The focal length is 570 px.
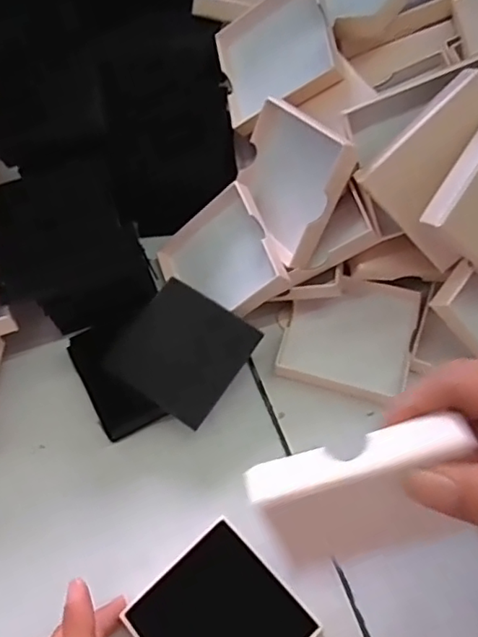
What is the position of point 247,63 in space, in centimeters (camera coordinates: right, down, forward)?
(0.5, -18.1, 41.1)

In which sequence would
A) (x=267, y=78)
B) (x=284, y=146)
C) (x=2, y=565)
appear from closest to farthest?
(x=2, y=565), (x=284, y=146), (x=267, y=78)

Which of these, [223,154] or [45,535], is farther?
[223,154]

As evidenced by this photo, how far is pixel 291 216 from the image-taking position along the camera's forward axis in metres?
0.370

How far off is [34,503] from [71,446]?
3.9 centimetres

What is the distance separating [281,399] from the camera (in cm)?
36.3

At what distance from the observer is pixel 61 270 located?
341 mm

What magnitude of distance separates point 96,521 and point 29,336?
13.1cm

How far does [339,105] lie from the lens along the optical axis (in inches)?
14.72

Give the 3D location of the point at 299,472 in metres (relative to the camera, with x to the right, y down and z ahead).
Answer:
(0.022, 0.057, 0.210)

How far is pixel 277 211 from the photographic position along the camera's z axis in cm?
37.9

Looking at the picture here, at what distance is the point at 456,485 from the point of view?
0.197 m

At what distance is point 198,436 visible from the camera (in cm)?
35.1

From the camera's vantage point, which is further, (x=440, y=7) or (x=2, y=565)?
(x=440, y=7)

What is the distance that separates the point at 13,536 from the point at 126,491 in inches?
2.70

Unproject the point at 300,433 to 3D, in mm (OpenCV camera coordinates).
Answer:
(37, 71, 351)

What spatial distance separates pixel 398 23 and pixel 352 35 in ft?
0.100

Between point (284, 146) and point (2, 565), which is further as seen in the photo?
point (284, 146)

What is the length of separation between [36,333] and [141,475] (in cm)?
12.0

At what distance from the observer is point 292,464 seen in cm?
21.2

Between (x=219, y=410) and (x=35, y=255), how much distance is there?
14.8 cm

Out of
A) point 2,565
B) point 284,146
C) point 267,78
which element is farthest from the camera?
point 267,78

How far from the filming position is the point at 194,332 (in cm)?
33.8
